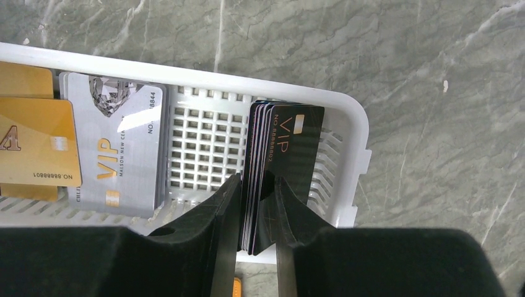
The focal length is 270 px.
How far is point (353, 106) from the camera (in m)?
0.143
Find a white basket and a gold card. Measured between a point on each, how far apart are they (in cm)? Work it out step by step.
White basket: pixel (212, 97), depth: about 17.7 cm
Gold card: pixel (39, 151), depth: about 16.2 cm
Gap across the image: about 10.9 cm
Depth gap = 17.7 - 16.2 = 1.5 cm
Distance = sqrt(gap across the image^2 + depth gap^2) = sqrt(10.9^2 + 1.5^2) = 11.0 cm
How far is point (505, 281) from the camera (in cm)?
22.7
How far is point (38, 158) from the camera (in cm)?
16.3
